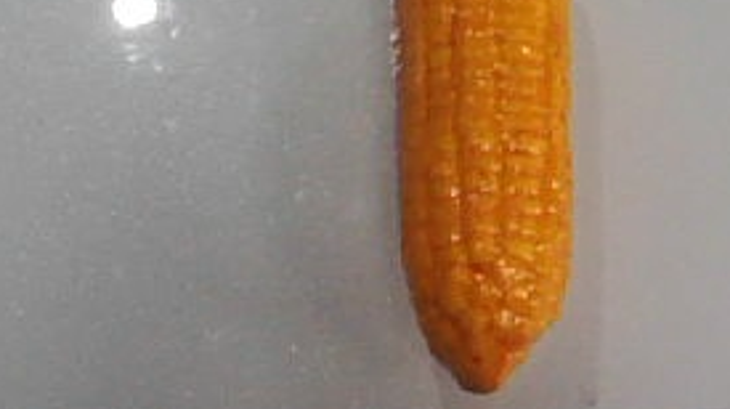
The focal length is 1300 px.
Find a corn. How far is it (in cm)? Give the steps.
Location: (484, 99)
Endpoints: (399, 114), (572, 111)
Span in the image = sqrt((572 - 399)^2 + (114 - 111)^2) = 173 px
Actual span ≈ 3.9 cm
Depth = focal length * actual span / span in the image = 1300 * 3.9 / 173 = 29.3 cm
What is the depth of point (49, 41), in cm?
34.0
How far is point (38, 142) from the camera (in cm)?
32.8
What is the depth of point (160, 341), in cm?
30.8
